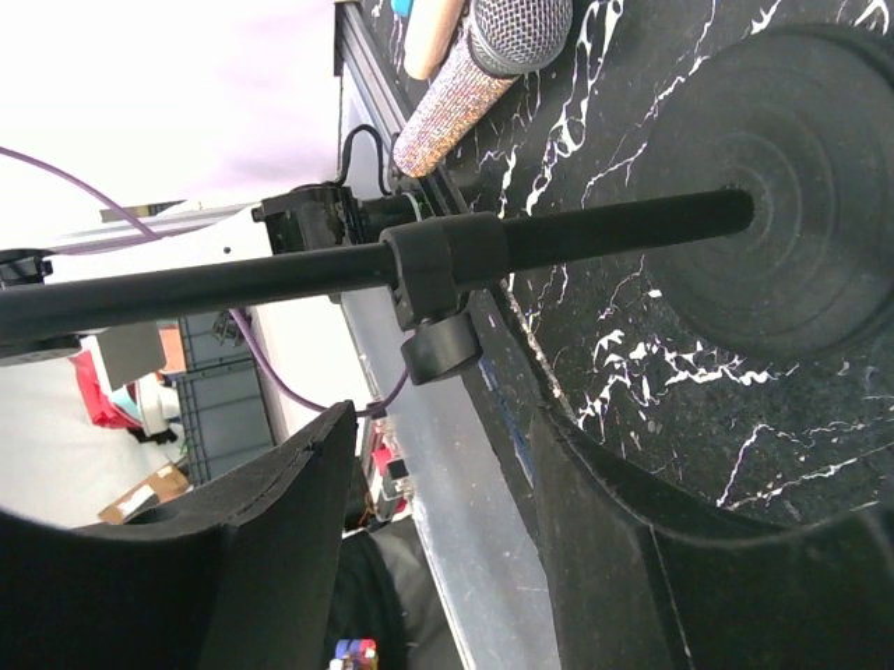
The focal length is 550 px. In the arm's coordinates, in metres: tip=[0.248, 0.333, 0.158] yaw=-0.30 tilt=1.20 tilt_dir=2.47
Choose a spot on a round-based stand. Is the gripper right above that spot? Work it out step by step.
Round-based stand: pixel (784, 119)
Spot straight below the gripper: (798, 322)
Offset right in the picture ≈ -0.030 m
Offset up in the picture ≈ 0.064 m
Picture right, in the arm's axes = (cos(yaw), sin(yaw)) = (cos(-0.30), sin(-0.30)) = (0.955, -0.296)
Picture up, in the arm's axes = (-sin(yaw), cos(yaw)) = (0.296, 0.955)
Move = offset right × picture right + offset up × picture up = -0.030 × (0.955, -0.296) + 0.064 × (0.296, 0.955) = (-0.010, 0.070) m
Target = tip + move = (0.248, 0.333) + (-0.010, 0.070) = (0.238, 0.403) m
Length of the move = √((-0.010)² + 0.070²) = 0.071 m
Lined up (within 0.02 m)? 0.071 ≥ 0.02, so no
